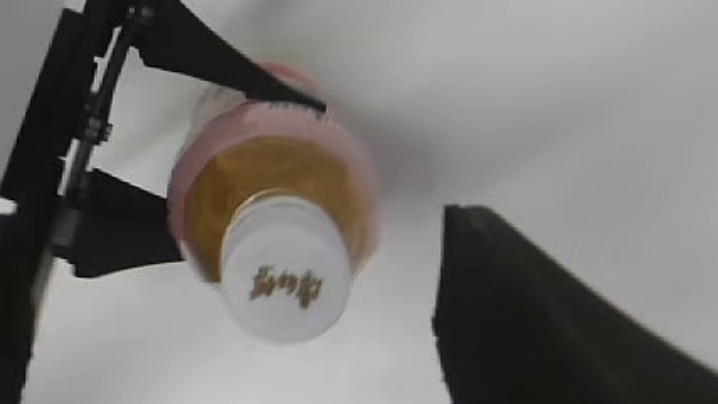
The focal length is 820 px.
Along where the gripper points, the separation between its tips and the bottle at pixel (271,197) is 9cm.
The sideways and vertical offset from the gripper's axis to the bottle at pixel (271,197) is 1cm right and 4cm down.
